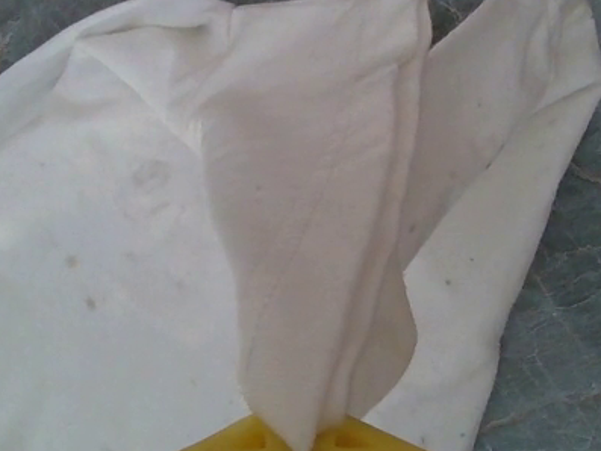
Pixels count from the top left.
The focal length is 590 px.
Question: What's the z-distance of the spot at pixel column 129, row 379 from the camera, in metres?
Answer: 0.302 m.

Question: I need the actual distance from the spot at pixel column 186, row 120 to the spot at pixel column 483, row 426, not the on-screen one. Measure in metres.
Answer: 0.176 m.

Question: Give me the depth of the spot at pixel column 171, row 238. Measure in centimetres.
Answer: 28.1 cm.

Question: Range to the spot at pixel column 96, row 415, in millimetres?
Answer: 313 mm.

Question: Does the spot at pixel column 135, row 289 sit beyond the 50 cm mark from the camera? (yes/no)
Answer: No.

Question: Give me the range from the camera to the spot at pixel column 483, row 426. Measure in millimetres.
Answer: 236 mm.

